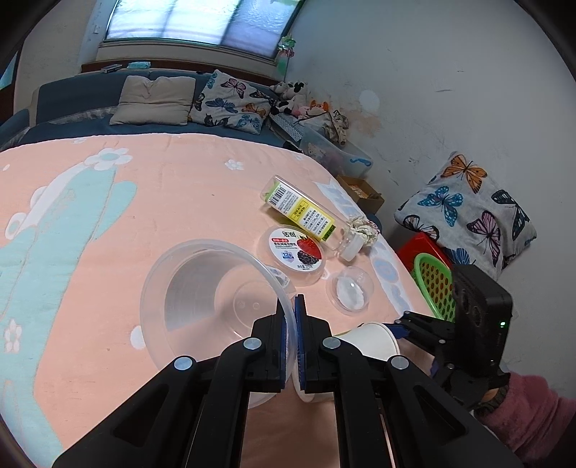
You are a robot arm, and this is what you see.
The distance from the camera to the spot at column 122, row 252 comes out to 199 mm.
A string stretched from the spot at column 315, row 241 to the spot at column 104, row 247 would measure 279 mm.
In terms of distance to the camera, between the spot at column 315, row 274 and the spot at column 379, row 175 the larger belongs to the spot at column 379, row 175.
